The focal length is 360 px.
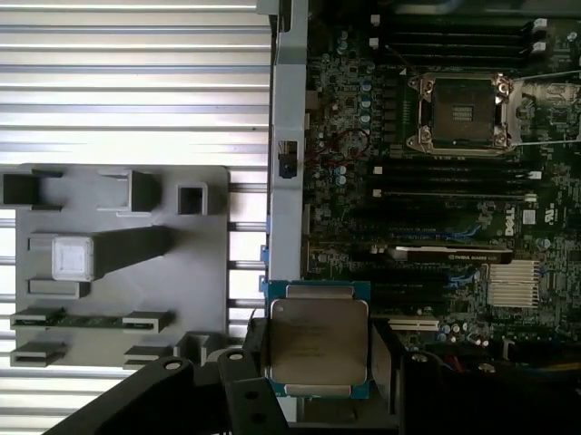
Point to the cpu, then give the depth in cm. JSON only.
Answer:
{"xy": [317, 340], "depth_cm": 15.7}

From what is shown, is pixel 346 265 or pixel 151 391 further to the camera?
pixel 346 265

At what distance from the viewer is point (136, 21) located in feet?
1.179

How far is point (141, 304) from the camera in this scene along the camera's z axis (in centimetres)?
36.4

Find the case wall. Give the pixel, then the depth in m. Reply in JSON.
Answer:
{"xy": [286, 136], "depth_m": 0.189}

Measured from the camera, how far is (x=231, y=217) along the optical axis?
1.195 ft

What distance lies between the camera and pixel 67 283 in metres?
0.355

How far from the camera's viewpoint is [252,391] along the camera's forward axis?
3.56 inches

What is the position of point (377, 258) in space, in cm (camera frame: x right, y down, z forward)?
(8.1, 3.5, 34.1)

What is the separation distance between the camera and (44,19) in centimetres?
36.2

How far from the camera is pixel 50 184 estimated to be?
36.2 cm

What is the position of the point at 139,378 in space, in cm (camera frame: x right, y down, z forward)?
(-4.0, 4.2, 9.5)

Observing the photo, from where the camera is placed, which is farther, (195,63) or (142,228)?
(195,63)

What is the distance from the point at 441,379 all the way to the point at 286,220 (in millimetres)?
110

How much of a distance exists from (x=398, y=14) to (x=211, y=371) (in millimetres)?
348

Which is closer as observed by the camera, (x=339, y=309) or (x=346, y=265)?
(x=339, y=309)

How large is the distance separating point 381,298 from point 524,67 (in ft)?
0.837

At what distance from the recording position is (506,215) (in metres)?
0.338

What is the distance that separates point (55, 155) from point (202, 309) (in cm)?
22.0
